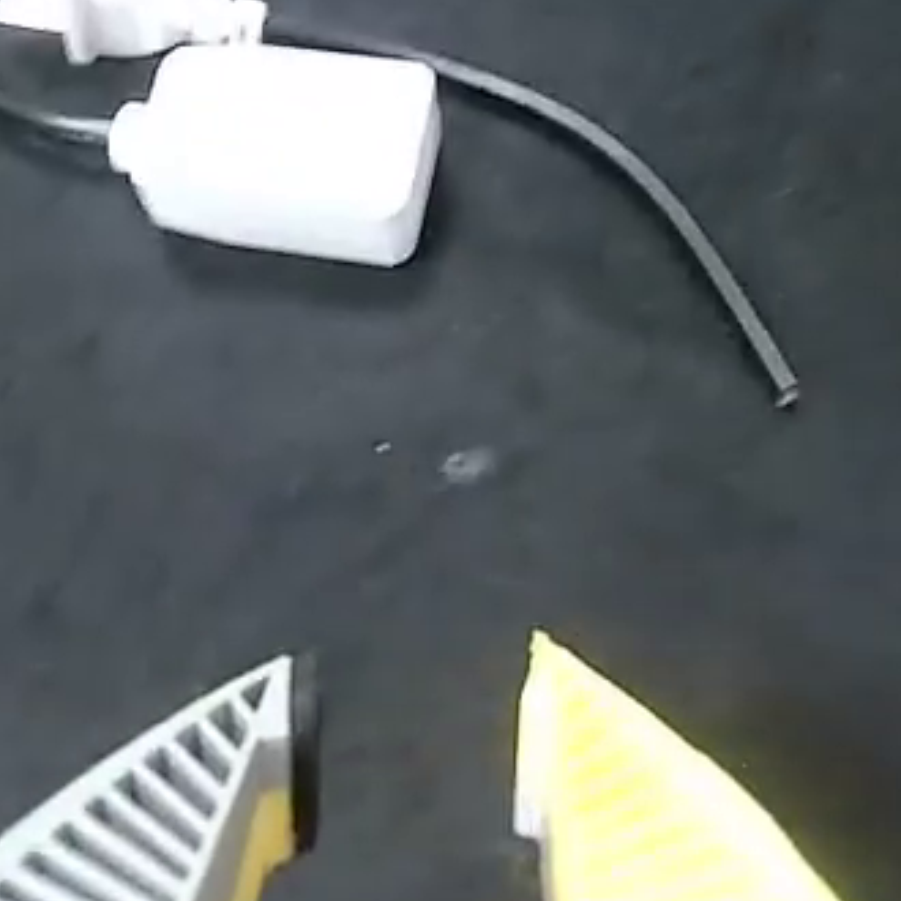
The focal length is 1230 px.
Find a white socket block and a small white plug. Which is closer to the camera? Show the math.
White socket block: pixel (268, 148), depth ≈ 20.7 cm
Small white plug: pixel (110, 1), depth ≈ 23.4 cm
Comparison: 20.7 < 23.4
Answer: white socket block
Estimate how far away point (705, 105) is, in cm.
22.2
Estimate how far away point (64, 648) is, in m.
0.20
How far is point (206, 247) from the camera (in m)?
0.22
